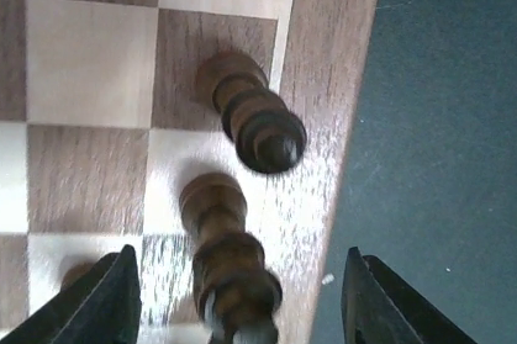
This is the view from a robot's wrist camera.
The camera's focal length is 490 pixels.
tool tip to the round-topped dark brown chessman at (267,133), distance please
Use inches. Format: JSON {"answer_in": 1.3}
